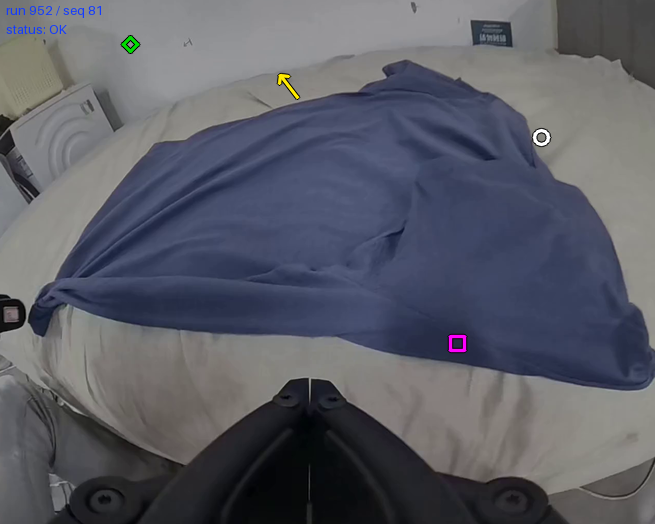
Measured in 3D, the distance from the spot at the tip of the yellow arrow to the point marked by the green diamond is 37.8 inches.
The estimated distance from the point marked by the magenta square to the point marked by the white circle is 12.2 inches.
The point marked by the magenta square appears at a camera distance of 6.3 inches.
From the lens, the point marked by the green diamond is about 38.2 inches away.
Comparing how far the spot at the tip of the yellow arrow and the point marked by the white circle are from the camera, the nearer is the point marked by the white circle.
